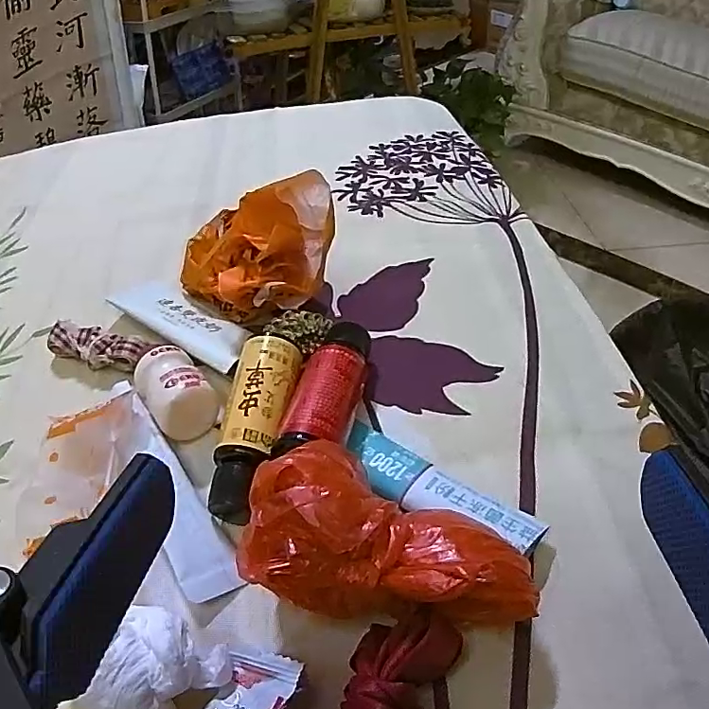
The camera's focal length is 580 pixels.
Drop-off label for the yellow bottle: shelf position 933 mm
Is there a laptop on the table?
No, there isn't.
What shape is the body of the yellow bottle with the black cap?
Cylindrical
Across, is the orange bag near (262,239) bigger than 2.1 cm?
Yes
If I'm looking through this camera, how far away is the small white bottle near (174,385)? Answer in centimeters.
~19.6 cm
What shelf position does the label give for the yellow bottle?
933 mm
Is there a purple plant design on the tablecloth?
Yes, the tablecloth has a purple plant design on it.
